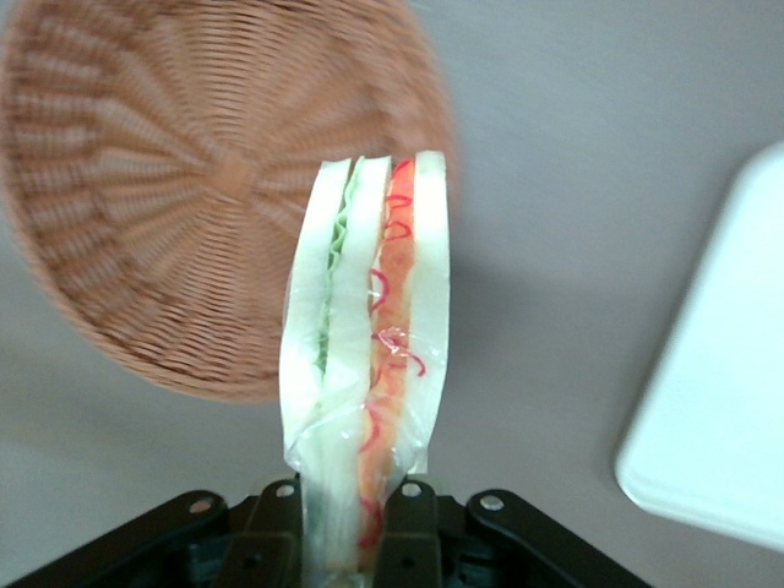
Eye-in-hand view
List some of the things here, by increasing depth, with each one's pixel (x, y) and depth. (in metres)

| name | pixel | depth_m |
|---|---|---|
| brown wicker basket | [162, 158] | 0.330 |
| white plastic tray | [703, 447] | 0.344 |

